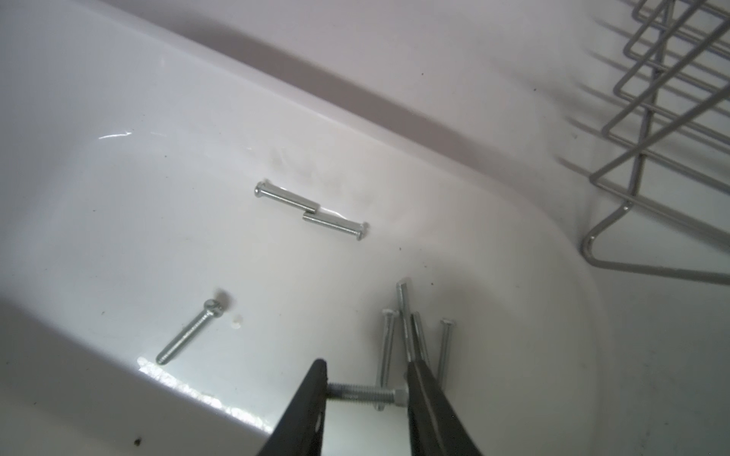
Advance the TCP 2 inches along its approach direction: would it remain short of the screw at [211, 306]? No.
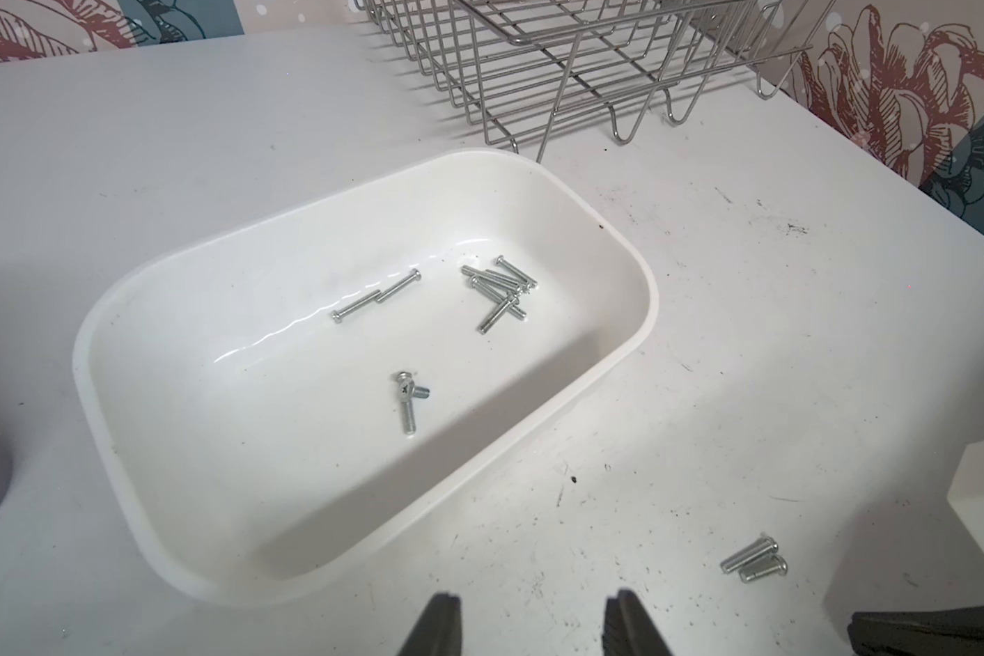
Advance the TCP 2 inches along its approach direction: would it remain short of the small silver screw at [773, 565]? Yes.
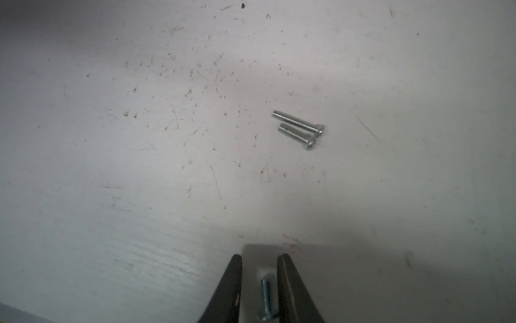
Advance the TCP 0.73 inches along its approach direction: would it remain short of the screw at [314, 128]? Yes.
